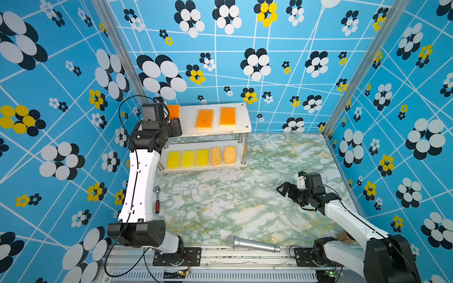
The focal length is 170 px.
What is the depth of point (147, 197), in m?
0.433
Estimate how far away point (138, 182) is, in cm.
42.8
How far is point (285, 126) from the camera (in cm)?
123.6
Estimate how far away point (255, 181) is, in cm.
99.1
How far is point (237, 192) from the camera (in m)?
0.951
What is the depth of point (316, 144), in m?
1.160
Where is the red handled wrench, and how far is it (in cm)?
(157, 202), 90.5 cm
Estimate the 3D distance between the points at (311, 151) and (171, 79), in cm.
95.3
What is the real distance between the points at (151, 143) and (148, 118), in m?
0.091
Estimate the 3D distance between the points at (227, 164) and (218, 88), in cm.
44.2
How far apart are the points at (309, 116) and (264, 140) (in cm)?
33.7
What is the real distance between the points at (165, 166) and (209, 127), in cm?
40.2
